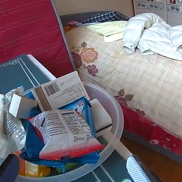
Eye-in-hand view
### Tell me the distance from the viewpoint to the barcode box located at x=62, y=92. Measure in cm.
25.3 centimeters

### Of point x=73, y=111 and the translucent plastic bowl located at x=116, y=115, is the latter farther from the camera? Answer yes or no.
yes

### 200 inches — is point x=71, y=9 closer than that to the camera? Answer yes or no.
yes

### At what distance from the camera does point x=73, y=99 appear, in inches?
10.3 inches

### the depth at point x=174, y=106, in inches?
29.0 inches

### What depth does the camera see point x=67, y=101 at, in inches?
10.0 inches

